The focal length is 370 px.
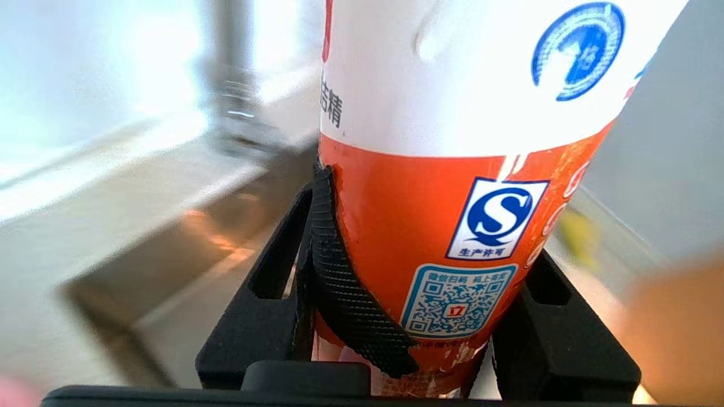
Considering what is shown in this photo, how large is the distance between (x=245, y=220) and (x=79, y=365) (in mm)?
290

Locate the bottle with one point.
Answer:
(452,169)

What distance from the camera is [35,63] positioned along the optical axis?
29.5 centimetres

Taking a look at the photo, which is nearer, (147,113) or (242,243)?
(147,113)

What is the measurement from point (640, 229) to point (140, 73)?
2.266ft

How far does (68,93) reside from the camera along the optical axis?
331 mm

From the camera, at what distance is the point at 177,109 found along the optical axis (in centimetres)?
43.6

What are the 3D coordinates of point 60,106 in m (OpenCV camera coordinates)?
(-0.277, -0.093, 0.334)

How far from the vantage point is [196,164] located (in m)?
0.459

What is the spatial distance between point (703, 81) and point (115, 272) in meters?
0.699

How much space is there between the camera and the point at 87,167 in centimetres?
40.0

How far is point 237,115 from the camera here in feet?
1.412

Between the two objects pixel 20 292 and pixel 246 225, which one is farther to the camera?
pixel 246 225

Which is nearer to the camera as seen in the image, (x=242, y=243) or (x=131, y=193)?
(x=131, y=193)

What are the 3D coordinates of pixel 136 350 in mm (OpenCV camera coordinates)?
(-315, 200, 509)

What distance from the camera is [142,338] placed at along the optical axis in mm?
518

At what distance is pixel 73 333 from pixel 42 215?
0.129 meters

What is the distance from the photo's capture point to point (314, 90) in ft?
1.961
